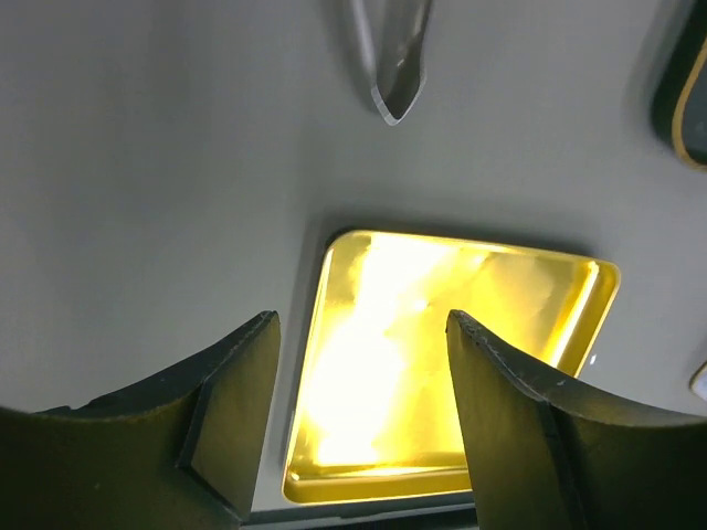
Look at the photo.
Between point (400, 453) and point (23, 34), the more distant from the lens is point (400, 453).
As for point (152, 294) and point (577, 352), the farther away is point (577, 352).
A straight line from point (347, 395) to point (400, 453) would be 66 mm long.
Between point (183, 446) and point (347, 395), the one lying at greater depth is point (347, 395).
The range from the camera to point (165, 35) is 156 mm.
Straight-line distance, point (152, 294) to point (23, 34): 106 mm.
The 3D distance between point (577, 352) and point (183, 446) comes to 255 mm.
